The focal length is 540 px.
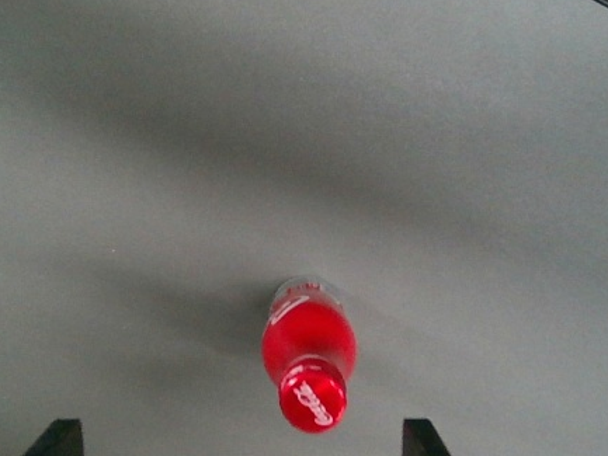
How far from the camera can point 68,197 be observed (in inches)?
15.19

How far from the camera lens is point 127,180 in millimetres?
387

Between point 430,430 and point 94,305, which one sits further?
point 94,305

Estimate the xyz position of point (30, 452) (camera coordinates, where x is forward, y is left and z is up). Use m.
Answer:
(0.117, 0.062, -0.051)

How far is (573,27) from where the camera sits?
392 millimetres

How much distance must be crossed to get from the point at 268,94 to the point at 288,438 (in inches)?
9.97

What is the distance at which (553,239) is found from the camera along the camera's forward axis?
15.68 inches

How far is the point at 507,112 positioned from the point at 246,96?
0.608 ft

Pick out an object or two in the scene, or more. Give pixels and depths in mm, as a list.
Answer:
- coke bottle [308,352]: 243 mm

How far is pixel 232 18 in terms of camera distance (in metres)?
0.384

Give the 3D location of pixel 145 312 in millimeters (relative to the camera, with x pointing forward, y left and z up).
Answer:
(392, 117, -62)

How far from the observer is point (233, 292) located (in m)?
0.393

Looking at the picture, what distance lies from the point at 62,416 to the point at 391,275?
273 millimetres

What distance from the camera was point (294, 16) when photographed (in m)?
0.385

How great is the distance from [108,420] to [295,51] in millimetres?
305

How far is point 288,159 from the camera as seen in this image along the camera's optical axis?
39.0 centimetres

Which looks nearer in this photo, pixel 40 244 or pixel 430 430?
pixel 430 430
